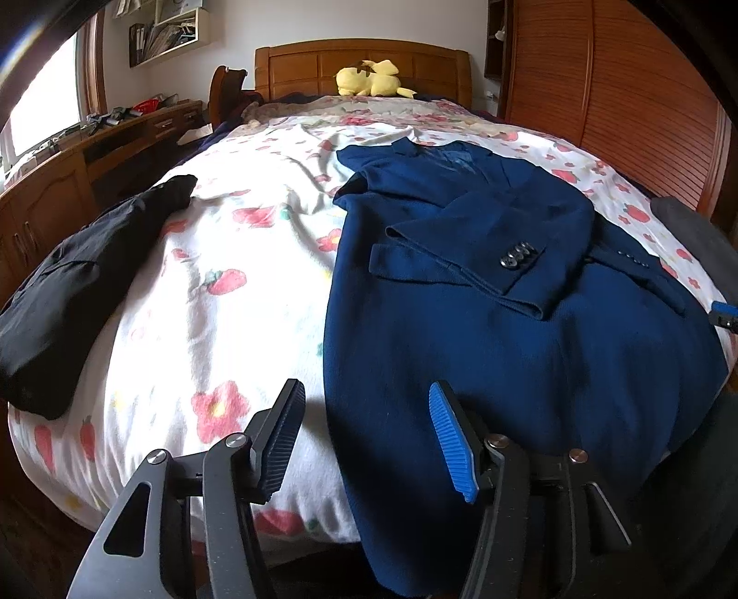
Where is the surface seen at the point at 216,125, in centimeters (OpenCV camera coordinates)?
(-68.1, -86.6, 98.9)

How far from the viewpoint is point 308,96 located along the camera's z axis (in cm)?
145.4

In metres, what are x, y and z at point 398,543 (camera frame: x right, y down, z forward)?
(0.012, 0.081, 0.079)

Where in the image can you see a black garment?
[69,286]

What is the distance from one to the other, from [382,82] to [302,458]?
6.210ft

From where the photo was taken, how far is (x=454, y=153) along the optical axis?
1.425ft

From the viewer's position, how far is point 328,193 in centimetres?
30.8

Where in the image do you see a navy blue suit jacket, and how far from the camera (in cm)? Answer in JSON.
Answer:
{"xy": [461, 332], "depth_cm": 13.7}

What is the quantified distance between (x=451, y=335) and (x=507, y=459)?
7.8cm

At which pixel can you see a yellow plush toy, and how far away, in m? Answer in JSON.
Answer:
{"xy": [369, 78], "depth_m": 1.336}

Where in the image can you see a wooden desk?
(55,184)

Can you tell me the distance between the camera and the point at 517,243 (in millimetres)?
187

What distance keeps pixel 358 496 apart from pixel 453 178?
311 mm

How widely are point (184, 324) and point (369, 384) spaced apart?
0.118 metres

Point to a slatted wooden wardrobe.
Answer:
(636, 101)

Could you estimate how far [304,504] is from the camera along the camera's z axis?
95 mm

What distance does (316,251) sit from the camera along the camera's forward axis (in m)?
0.201

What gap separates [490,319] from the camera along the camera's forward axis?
0.143 metres

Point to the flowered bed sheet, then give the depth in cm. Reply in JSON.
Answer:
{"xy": [221, 286], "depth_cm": 17.6}

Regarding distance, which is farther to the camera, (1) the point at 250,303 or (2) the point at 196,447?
(1) the point at 250,303

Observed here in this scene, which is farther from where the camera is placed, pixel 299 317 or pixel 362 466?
pixel 299 317

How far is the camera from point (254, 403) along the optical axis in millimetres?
116
